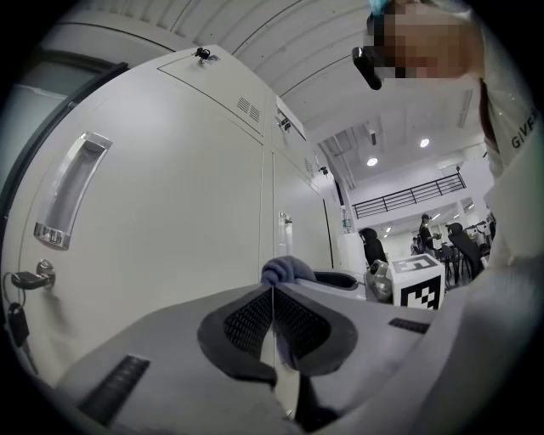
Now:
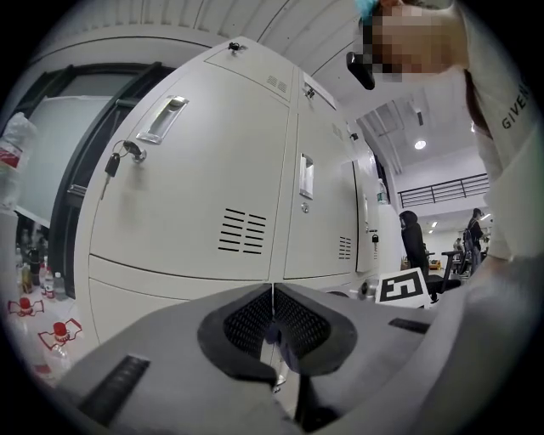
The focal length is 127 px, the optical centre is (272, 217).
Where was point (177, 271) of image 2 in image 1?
out of view
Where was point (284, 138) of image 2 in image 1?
[258, 195]
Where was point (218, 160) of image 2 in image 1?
[164, 264]
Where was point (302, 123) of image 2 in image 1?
[277, 165]
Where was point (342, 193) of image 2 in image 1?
[318, 242]
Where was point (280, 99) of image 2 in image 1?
[253, 132]
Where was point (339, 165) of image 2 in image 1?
[313, 209]
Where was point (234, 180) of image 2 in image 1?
[195, 292]
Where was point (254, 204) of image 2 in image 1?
hidden
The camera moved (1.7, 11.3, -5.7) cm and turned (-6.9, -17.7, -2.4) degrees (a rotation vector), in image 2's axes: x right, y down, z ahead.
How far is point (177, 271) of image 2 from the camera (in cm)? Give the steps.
Same point in image 1: out of view, so can't triangulate
Depth by eye ≈ 13.0 cm
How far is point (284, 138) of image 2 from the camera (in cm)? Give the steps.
Same point in image 1: (258, 195)
Lens distortion: too large to triangulate
Depth by eye ≈ 25.8 cm
